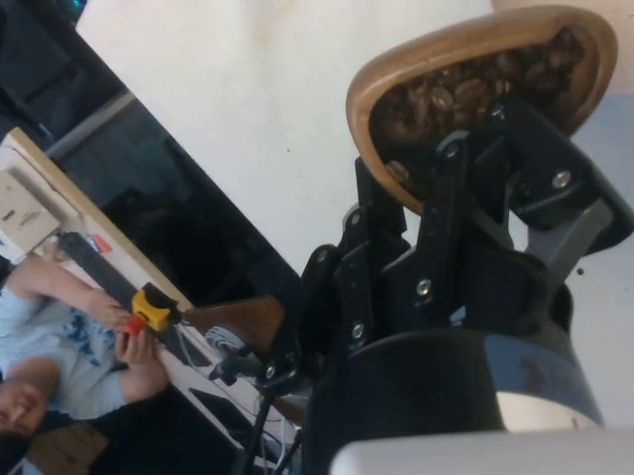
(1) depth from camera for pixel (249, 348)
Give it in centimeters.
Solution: 113.5 centimeters
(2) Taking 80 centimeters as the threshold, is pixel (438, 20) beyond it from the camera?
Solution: No
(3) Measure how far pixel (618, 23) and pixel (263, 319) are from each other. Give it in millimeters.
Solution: 778 millimeters
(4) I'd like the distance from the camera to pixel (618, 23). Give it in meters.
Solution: 0.321 meters
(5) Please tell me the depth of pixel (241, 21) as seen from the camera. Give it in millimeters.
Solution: 493 millimeters
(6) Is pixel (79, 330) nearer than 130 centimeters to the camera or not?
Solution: No
